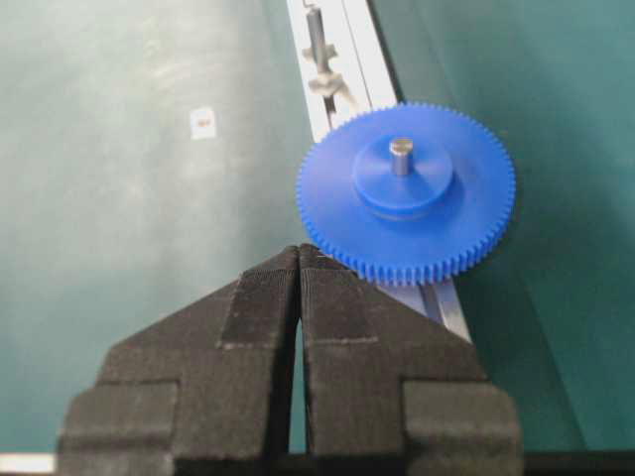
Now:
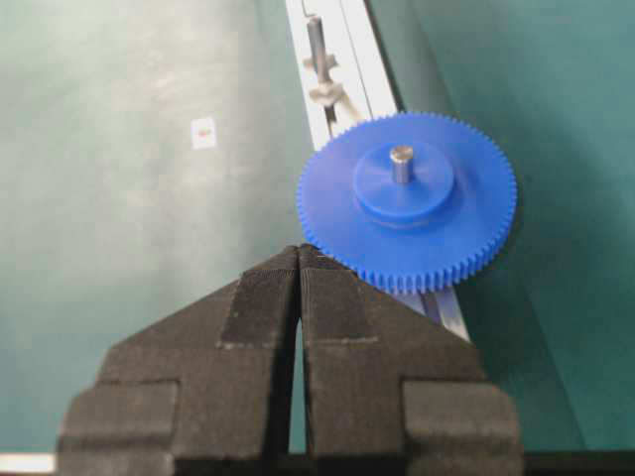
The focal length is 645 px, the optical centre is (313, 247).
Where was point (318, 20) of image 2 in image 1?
[318, 11]
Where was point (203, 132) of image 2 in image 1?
[203, 122]
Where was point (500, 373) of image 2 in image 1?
[498, 364]
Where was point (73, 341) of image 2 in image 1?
[74, 332]
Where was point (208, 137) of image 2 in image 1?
[208, 127]
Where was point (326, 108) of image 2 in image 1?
[326, 99]
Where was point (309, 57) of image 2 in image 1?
[308, 47]
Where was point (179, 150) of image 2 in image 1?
[178, 141]
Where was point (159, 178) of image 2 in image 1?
[158, 169]
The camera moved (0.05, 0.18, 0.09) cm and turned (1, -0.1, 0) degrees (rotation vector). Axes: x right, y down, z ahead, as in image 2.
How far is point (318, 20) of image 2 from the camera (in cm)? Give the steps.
In image 1: (318, 11)
Lens distortion: small
With the camera's turn undone = (318, 11) rotated by (-1, 0.1, 0) degrees = (319, 24)
Parallax in y = 24 − 20 = 4 px, too small to triangulate
Estimated depth ≈ 41.0 cm
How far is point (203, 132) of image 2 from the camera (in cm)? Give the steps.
In image 1: (203, 122)
Lens distortion: small
With the camera's turn undone = (203, 122) rotated by (-1, 0.1, 0) degrees = (205, 134)
Parallax in x = 205 − 203 = 2 px, too small to triangulate
Estimated depth ≈ 47.9 cm
